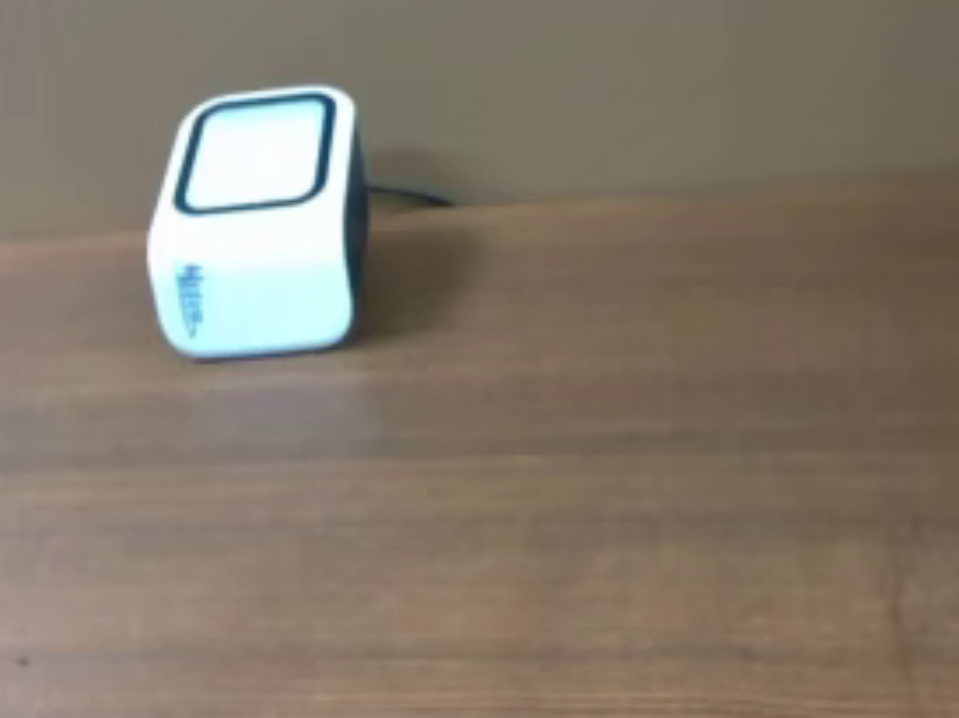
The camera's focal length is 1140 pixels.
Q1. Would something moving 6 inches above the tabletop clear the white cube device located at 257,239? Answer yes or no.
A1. Yes.

